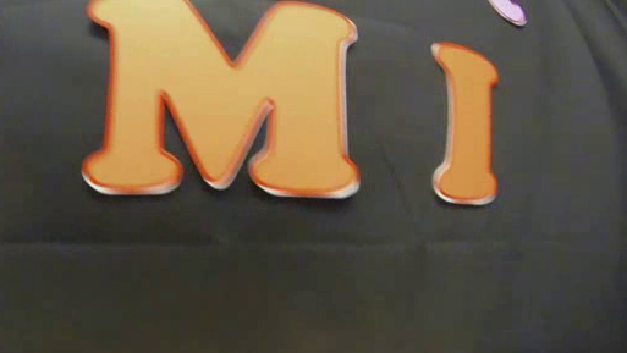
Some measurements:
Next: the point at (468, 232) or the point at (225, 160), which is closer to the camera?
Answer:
the point at (225, 160)
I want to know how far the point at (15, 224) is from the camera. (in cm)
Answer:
41.2 centimeters
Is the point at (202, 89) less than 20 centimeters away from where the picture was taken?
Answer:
nope
